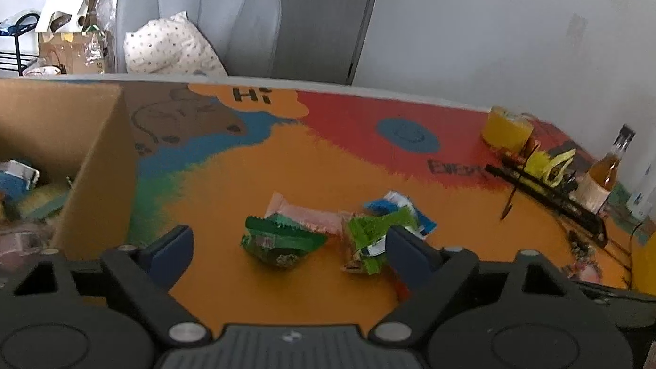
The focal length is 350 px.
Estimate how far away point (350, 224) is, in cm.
26.0
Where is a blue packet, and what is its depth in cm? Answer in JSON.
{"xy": [424, 220], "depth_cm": 28.4}
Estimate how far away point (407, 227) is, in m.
0.258
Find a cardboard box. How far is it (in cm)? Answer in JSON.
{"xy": [101, 161], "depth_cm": 17.4}
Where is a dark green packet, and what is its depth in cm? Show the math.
Pixel: (280, 244)
Edges: (245, 228), (308, 254)
Span in the image = sqrt((308 - 245)^2 + (254 - 228)^2) = 68 px
True span ≈ 4.5 cm
Distance from the camera = focal length * true span / span in the image = 350 * 4.5 / 68 = 23.2 cm
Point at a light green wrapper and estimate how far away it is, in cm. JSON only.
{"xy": [372, 236], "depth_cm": 24.8}
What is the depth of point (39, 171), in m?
0.238
